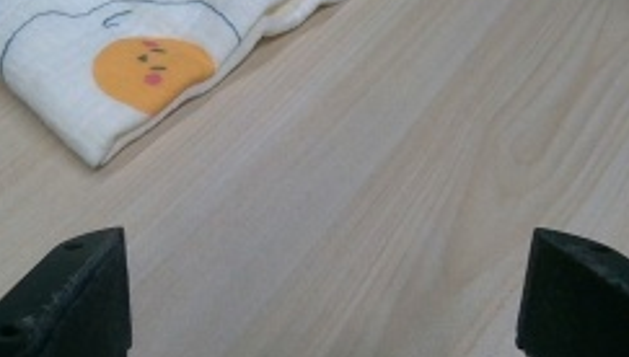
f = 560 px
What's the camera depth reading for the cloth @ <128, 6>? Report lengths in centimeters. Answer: 19.0
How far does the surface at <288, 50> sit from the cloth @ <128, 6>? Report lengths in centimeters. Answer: 5.6
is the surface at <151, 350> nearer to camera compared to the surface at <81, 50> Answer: yes
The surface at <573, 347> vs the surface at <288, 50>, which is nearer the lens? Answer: surface at <573, 347>
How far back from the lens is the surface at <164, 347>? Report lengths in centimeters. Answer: 13.6
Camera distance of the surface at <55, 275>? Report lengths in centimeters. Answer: 7.6
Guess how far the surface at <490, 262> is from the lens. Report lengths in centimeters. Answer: 16.0
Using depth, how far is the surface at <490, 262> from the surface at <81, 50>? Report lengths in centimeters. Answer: 14.0
